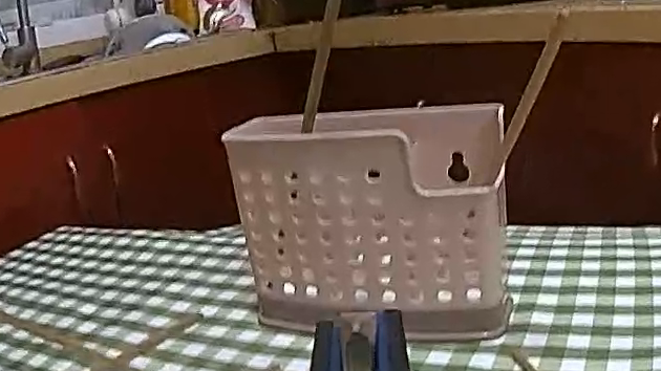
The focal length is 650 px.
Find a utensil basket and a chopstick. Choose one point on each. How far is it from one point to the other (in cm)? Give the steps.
Utensil basket: pixel (360, 216), depth ≈ 41.0 cm
Chopstick: pixel (115, 363), depth ≈ 43.0 cm
Difference in the image plane ≈ 20.7 cm
Depth difference = 43.0 - 41.0 = 2.0 cm
Total distance = √(difference in the image plane² + depth difference²) = √(20.7² + 2.0²) = 20.8 cm
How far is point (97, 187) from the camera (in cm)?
92.3
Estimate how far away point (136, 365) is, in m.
0.43
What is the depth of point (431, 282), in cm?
41.0
